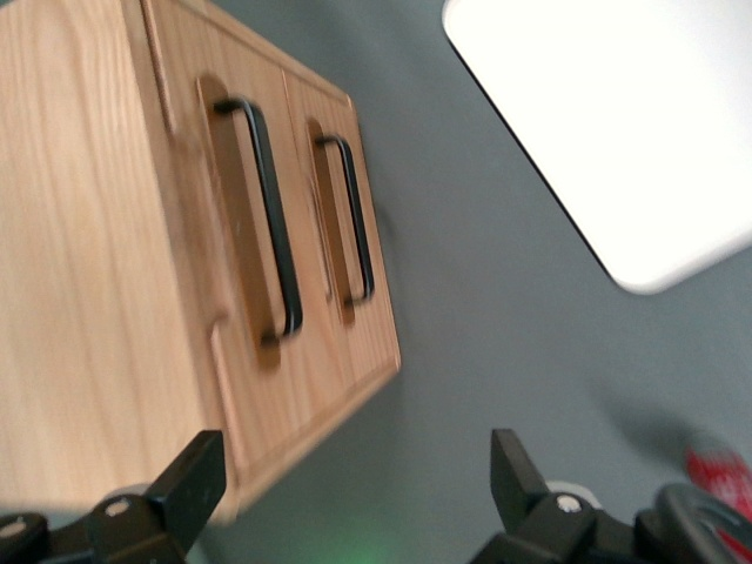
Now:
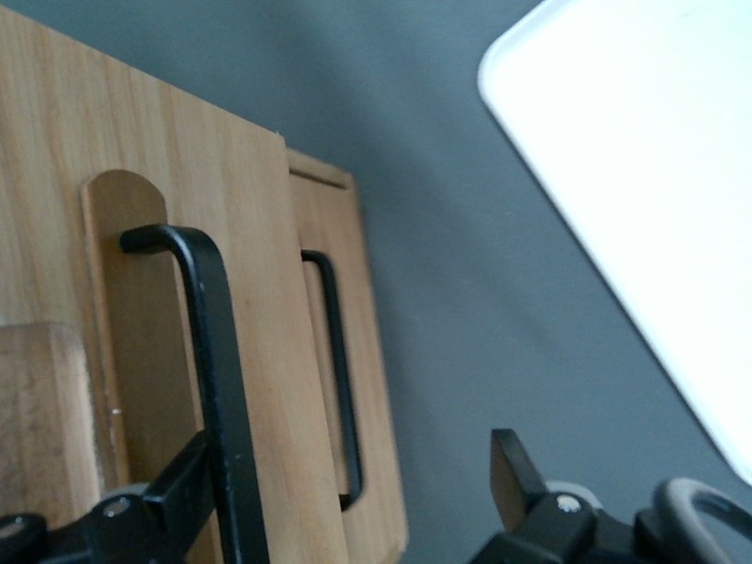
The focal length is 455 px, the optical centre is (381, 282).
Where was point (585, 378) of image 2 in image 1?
[519, 230]
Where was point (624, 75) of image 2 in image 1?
[542, 15]
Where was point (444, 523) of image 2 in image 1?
[426, 347]
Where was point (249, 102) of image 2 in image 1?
hidden
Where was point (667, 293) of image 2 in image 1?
[571, 165]
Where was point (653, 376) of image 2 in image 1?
[563, 223]
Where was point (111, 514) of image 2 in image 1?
on the gripper
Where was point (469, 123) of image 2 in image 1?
[436, 53]
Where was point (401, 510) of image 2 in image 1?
[395, 340]
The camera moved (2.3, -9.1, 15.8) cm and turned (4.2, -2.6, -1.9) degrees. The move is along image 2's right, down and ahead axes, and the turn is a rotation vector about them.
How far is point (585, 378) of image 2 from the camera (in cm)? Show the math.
In image 1: (519, 230)
Lens distortion: small
Without the rotation = (519, 230) rotated by (-4.2, 2.6, 1.9) degrees = (542, 268)
Shift in y = 268 − 378 = -110 px
Pixels from centre = 268 − 282 = -14 px
Depth = (focal length × move down − pixels from centre × move ahead) ÷ shift = (455 × (-9.1) − (-14) × 15.8) ÷ (-110) = (-4140.5 − (-221.2)) ÷ (-110) = -3919.3 ÷ (-110) = 35.6 cm
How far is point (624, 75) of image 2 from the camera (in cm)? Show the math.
In image 1: (542, 15)
Lens distortion: small
Without the rotation = (542, 15) rotated by (-4.2, 2.6, 1.9) degrees = (567, 60)
Shift in x = 567 − 624 = -57 px
Pixels from centre = 567 − 381 = 186 px
Depth = (focal length × move right − pixels from centre × move ahead) ÷ shift = (455 × 2.3 − 186 × 15.8) ÷ (-57) = (1046.5 − 2938.8) ÷ (-57) = -1892.3 ÷ (-57) = 33.2 cm
